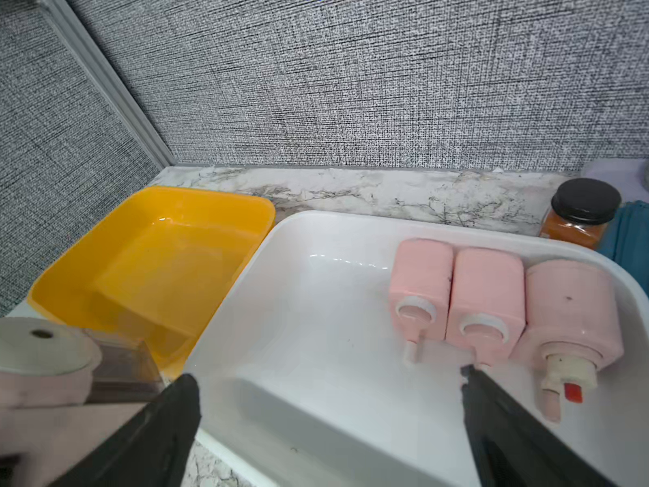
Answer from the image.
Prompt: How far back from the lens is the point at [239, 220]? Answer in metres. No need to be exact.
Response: 0.47 m

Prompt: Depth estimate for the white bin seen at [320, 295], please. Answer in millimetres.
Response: 366 mm

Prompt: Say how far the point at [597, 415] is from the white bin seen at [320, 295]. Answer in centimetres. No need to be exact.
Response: 28 cm

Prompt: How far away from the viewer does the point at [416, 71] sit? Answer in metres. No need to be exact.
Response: 0.42 m

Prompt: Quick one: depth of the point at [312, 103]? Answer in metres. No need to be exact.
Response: 0.52 m

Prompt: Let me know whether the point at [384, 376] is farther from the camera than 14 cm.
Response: Yes

